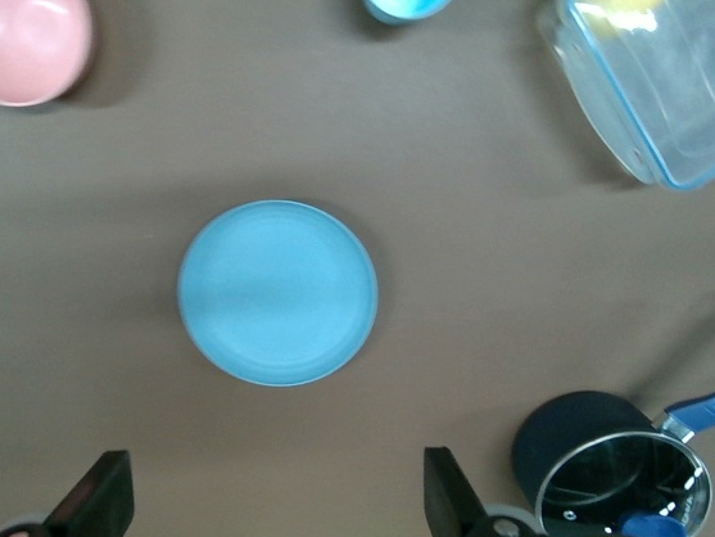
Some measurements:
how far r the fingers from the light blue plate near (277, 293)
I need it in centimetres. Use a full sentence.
From the fingertips, the distance to the light blue plate near (277, 293) comes to 35.9 cm.
